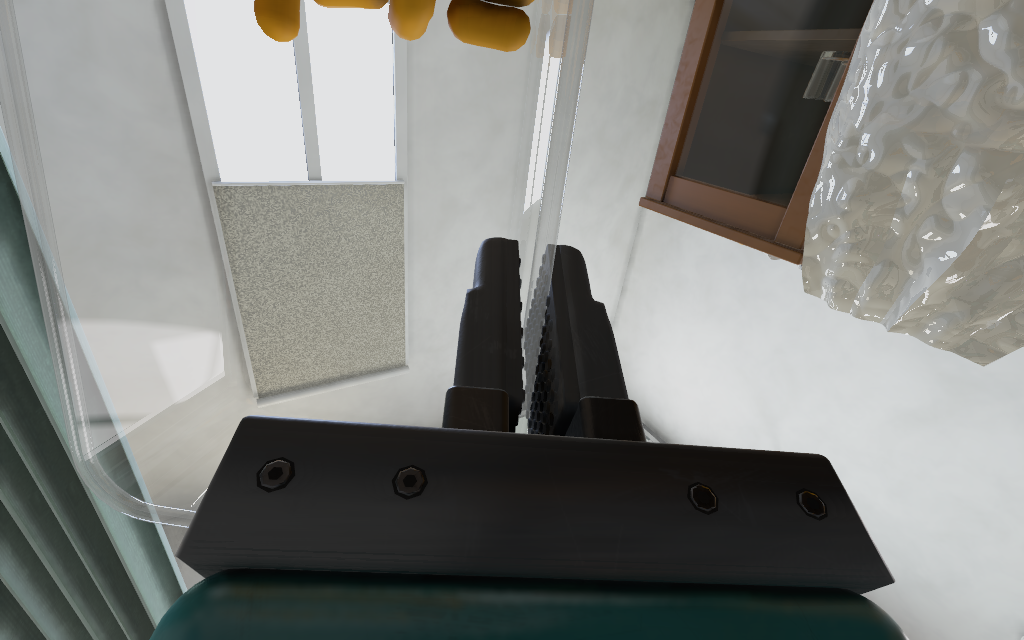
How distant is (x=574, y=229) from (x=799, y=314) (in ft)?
4.193

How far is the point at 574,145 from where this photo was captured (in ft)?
7.810

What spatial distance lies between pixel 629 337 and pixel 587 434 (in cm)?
322.5

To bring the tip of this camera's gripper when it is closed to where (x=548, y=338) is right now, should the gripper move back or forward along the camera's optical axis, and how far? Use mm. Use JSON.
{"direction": "back", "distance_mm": 28}

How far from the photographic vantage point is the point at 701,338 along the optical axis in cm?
266.4

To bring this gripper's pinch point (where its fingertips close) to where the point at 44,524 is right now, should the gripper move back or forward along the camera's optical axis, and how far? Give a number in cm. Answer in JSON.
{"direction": "forward", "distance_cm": 46.9}

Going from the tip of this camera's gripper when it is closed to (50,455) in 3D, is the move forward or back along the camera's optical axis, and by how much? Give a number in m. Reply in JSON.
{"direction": "forward", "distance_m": 0.437}

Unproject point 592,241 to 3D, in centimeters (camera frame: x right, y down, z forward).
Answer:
(51.9, -50.6, 279.3)

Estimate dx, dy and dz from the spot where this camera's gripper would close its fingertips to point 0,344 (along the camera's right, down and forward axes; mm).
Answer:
(-591, 37, 367)

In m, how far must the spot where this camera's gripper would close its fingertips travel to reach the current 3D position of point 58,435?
0.692

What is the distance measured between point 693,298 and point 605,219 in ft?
2.406

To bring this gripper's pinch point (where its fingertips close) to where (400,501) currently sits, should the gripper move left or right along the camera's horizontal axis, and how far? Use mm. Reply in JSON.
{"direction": "left", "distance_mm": 18}

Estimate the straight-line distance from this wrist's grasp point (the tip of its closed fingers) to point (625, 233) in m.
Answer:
2.945

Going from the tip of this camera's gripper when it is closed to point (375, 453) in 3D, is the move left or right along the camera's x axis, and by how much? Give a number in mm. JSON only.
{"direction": "left", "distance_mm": 23}

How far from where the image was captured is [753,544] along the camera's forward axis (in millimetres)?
61

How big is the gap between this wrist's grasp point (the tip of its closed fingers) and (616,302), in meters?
3.180

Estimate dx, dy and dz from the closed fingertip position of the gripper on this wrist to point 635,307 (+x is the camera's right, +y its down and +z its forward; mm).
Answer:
(876, -80, 2955)

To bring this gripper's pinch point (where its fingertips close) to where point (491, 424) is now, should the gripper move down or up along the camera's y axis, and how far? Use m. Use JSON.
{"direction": "down", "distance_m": 0.026}

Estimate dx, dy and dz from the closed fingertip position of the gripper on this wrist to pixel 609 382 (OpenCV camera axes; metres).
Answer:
(0.016, 0.021, -0.045)

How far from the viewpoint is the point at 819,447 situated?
2.182 metres
